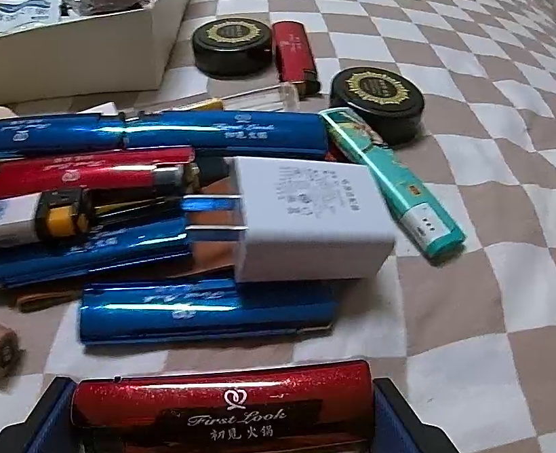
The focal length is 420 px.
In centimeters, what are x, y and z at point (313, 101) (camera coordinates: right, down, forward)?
(2.0, -6.7, 21.9)

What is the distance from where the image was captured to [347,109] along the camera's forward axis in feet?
0.615

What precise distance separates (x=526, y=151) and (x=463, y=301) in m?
0.125

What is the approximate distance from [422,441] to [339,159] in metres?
0.122

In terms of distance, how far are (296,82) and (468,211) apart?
109 millimetres

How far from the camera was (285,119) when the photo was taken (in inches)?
6.70

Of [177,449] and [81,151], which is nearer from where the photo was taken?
[177,449]

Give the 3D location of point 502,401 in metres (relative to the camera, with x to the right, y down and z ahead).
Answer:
(0.073, 0.052, 0.111)

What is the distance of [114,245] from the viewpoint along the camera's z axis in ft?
0.427

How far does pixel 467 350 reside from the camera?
4.84 inches

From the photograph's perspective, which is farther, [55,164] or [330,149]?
[330,149]

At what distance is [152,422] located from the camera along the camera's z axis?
9.1cm

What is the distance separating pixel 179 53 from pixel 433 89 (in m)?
0.160

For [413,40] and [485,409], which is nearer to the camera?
[485,409]

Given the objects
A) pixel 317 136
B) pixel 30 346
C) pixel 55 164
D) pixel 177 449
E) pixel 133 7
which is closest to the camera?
pixel 177 449

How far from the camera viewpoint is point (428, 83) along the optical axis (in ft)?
0.790

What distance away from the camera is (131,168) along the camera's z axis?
143mm

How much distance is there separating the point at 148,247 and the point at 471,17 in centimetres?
38.4

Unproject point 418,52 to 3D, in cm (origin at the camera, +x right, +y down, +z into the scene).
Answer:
(10.1, -12.4, 26.9)

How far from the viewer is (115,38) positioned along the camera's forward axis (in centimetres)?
19.2

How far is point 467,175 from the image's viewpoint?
0.605 ft

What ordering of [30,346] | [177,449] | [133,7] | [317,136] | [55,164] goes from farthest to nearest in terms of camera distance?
[133,7] → [317,136] → [55,164] → [30,346] → [177,449]

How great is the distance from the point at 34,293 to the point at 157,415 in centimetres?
7.0
